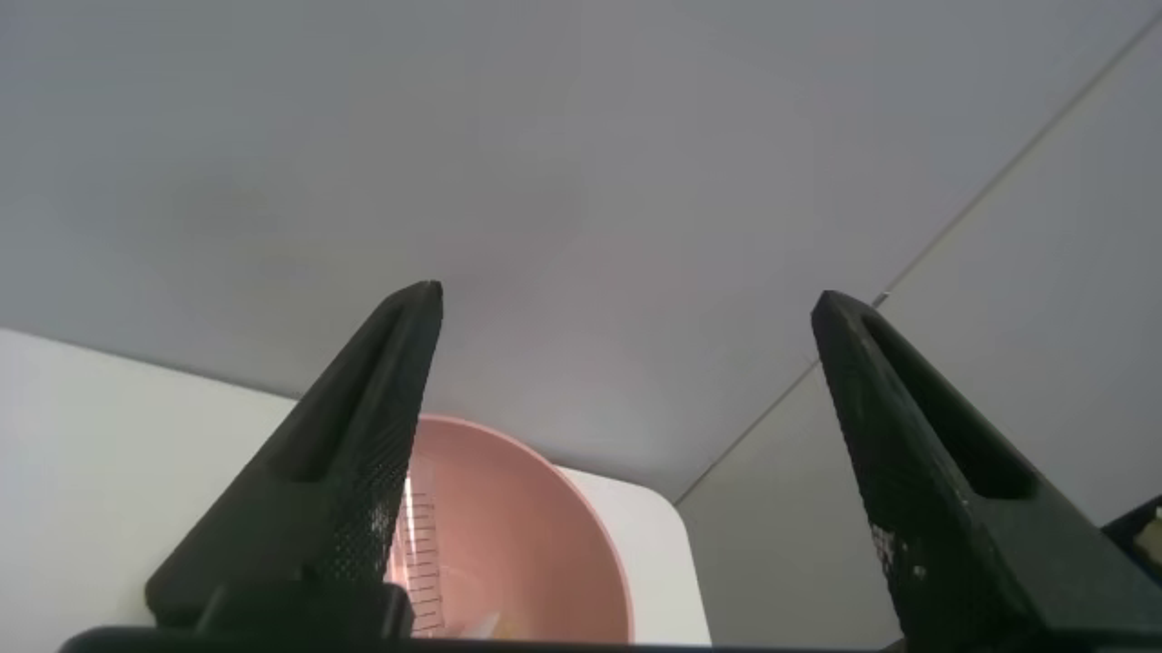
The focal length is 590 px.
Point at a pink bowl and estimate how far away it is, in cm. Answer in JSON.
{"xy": [531, 565], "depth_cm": 27.1}
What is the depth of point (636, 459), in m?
0.385
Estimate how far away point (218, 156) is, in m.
0.231
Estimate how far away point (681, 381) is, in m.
0.340
